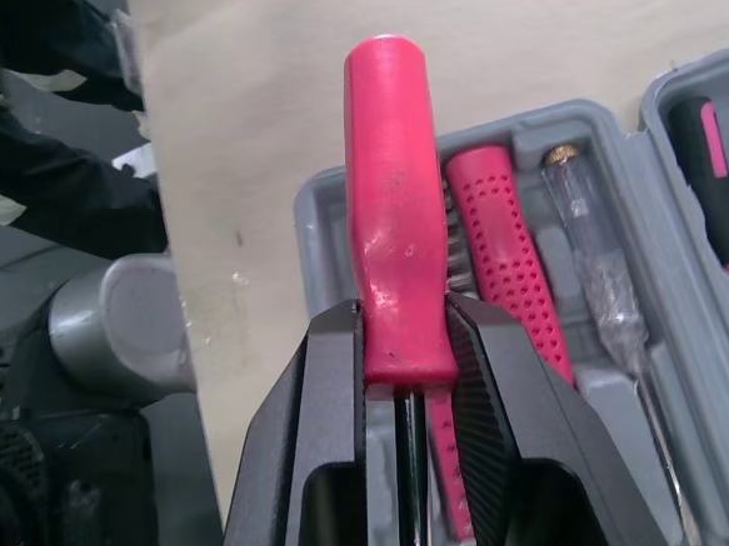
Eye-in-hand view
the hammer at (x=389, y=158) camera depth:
10.3 cm
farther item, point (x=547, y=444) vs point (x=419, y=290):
point (x=419, y=290)
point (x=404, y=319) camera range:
9.0 cm
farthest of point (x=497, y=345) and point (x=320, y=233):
point (x=320, y=233)
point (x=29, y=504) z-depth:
21.8 cm
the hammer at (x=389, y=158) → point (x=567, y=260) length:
9.5 cm
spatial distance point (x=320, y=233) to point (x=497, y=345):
12.4 cm
